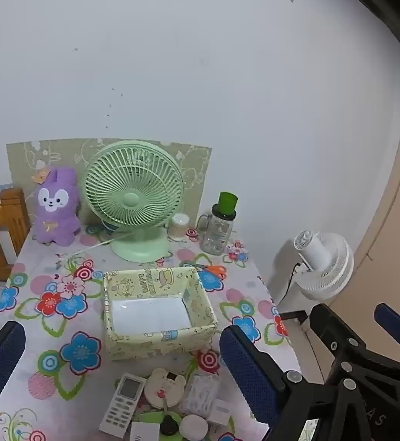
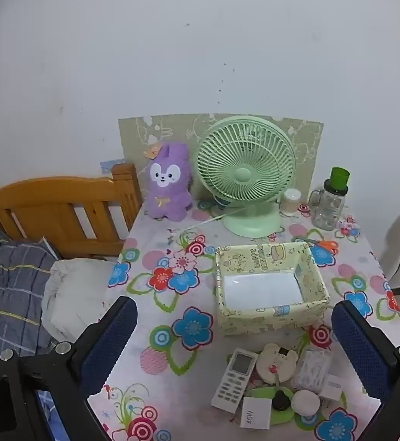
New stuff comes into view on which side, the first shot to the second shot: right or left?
left
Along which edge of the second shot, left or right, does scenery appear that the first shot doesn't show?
left
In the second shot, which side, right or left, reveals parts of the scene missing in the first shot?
left
